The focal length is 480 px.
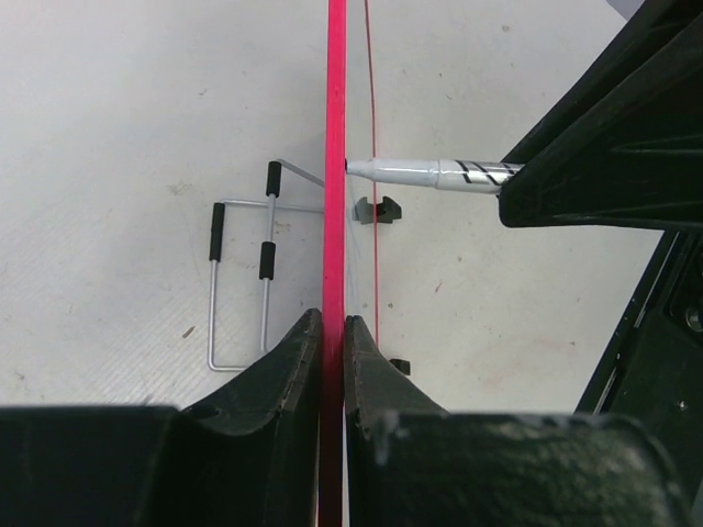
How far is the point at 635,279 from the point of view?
559 mm

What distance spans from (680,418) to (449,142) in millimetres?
400

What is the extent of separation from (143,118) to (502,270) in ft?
1.267

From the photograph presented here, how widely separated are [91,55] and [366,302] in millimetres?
342

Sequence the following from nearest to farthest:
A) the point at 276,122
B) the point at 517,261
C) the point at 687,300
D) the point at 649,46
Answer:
the point at 649,46, the point at 276,122, the point at 517,261, the point at 687,300

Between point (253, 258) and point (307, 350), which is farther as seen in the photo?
point (253, 258)

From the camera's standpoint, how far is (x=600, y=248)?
0.555m

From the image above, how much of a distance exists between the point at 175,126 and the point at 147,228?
0.102 m

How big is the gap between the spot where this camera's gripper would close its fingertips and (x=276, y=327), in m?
0.283

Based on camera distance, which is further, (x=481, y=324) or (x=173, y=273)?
(x=481, y=324)

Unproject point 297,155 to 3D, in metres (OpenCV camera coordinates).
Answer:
(-0.054, -0.107, 0.471)

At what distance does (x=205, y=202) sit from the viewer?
0.432m

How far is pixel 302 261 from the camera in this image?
445mm

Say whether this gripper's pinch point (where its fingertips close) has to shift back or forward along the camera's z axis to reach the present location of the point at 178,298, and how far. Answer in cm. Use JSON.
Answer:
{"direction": "forward", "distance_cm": 25.5}

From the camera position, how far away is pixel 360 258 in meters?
0.460

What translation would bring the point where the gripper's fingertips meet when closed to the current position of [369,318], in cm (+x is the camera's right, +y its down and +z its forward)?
(2.2, 3.3, 29.9)

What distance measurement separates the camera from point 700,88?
0.117 m

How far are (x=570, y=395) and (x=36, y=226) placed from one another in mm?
526

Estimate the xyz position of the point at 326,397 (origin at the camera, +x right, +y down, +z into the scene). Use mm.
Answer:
(-7, 35, 125)

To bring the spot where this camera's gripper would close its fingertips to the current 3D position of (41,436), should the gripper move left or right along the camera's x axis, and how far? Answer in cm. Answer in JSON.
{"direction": "left", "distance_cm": 1.6}

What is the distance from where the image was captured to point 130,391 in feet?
1.231

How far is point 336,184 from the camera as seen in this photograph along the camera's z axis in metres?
0.141

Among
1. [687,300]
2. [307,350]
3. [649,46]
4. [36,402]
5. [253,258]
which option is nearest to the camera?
[307,350]

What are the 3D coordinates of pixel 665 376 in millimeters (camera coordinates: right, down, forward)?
(353, 127, 528)

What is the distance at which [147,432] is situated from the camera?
3.3 centimetres

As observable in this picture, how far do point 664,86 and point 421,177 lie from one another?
0.068 metres
